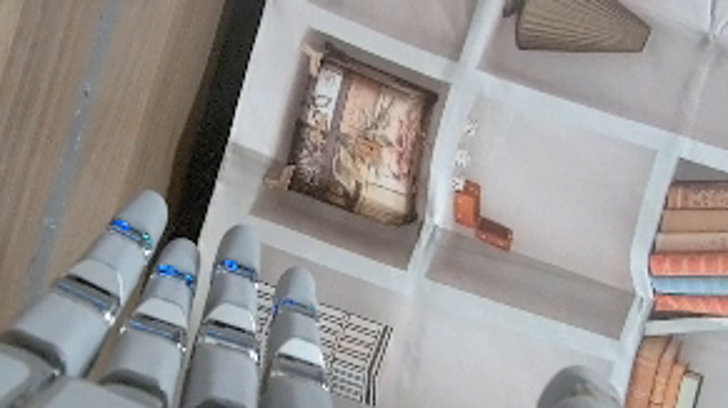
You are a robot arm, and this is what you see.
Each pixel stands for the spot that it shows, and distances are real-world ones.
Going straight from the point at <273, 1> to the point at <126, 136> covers 221 mm.
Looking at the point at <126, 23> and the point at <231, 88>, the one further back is the point at <231, 88>.
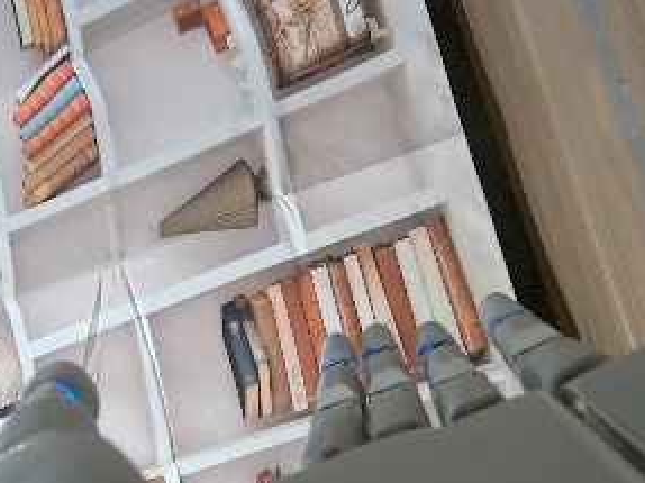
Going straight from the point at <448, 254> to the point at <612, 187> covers 181 mm.
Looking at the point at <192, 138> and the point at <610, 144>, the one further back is the point at <192, 138>.
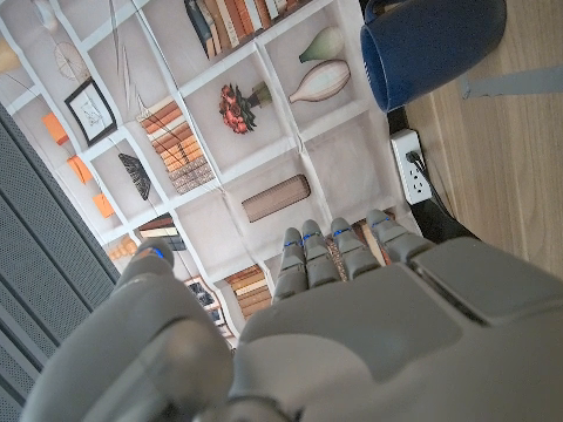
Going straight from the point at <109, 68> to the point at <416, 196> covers 717 mm.
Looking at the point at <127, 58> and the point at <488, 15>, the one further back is the point at <127, 58>.
